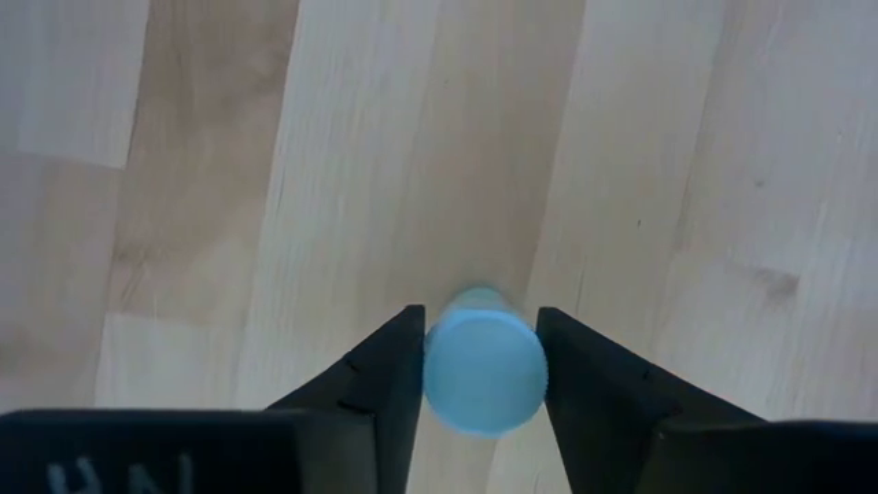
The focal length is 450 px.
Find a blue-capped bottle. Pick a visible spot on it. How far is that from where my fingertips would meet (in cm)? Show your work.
Where the fingertips would meet: pixel (484, 328), depth ≈ 11.0 cm
Blue-capped bottle: pixel (480, 373), depth ≈ 9.0 cm
Ahead = object depth - fingertip depth = 9.0 - 11.0 = -2.0 cm
Right of the fingertips ≈ -0.2 cm
Down from the fingertips ≈ 0.6 cm
Straight-line distance = √(ahead² + right² + down²) = √((-2.0)² + (-0.2)² + 0.6²) = 2.1 cm
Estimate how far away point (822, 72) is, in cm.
15.0
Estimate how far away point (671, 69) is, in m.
0.149
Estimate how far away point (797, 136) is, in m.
0.152
